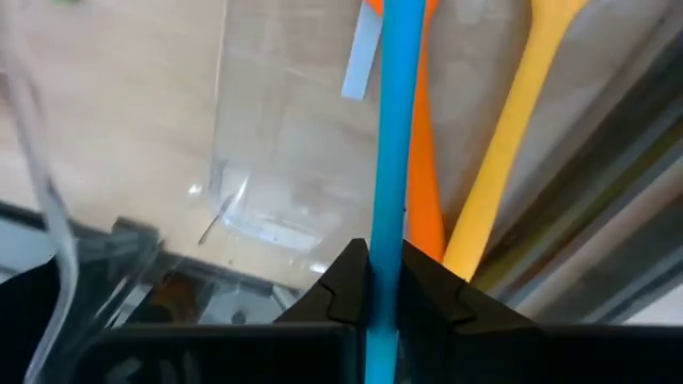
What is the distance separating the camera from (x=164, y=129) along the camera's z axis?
170mm

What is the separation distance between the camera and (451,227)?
185mm

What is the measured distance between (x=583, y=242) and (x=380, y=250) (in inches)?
5.50

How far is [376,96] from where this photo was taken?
147 mm

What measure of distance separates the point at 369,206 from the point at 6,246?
262 mm

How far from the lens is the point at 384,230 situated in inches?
3.13

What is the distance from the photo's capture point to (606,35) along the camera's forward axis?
0.124 meters

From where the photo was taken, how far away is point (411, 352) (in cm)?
7.9

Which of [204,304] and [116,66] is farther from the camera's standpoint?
[204,304]

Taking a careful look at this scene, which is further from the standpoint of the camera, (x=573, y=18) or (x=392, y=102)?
(x=573, y=18)

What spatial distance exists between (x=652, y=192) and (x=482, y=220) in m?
0.069

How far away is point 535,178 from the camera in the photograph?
16.3cm

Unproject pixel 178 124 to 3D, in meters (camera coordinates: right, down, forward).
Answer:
(-0.080, -0.034, 0.167)

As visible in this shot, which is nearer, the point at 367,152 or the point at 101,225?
the point at 367,152

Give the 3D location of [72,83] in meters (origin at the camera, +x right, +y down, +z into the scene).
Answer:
(-0.127, -0.052, 0.160)

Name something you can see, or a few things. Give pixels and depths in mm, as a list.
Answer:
- blue utensil (390, 127): 73 mm
- orange utensil (423, 218): 167 mm

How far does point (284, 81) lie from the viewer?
14.7cm

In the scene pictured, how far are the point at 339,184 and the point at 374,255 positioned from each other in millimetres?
98
